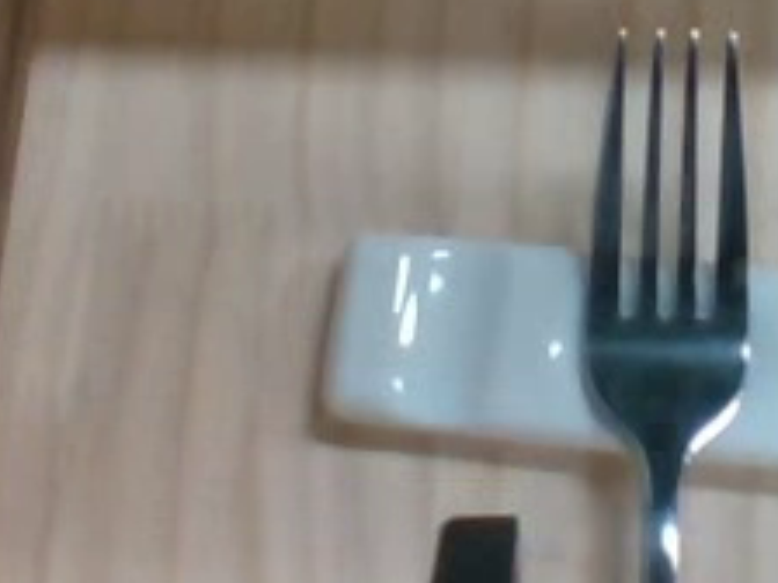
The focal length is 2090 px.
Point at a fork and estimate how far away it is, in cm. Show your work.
Location: (665, 338)
Endpoints: (602, 409), (734, 409)
Apparent span = 734 - 602 = 132 px
Physical span ≈ 2.2 cm
Distance = focal length · physical span / apparent span = 2090 · 2.2 / 132 = 34.8 cm
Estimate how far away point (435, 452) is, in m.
0.360
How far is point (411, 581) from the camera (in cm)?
35.4
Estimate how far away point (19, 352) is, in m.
0.370
